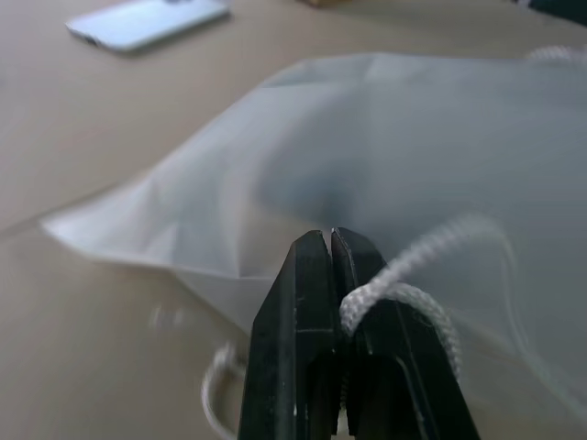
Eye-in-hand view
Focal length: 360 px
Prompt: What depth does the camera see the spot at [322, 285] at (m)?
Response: It's roughly 0.064 m from the lens.

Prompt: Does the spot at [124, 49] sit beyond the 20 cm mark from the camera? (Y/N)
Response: Y

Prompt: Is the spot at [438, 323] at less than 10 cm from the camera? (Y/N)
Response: Y

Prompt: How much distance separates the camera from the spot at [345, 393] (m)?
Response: Its depth is about 0.062 m.

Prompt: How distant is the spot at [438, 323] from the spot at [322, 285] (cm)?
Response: Somewhere around 2.1 cm.

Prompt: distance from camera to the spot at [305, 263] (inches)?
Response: Maybe 2.8 in.

